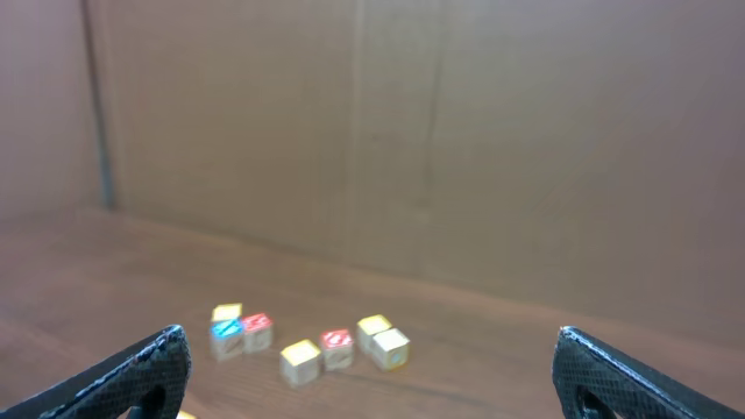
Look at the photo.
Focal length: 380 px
**Would cropping away the left half of this picture keep the red-K block near x=257, y=321 in view?**
no

**To hide the red-K block near x=257, y=321, which half of the photo should you cover, the left or right?**
left

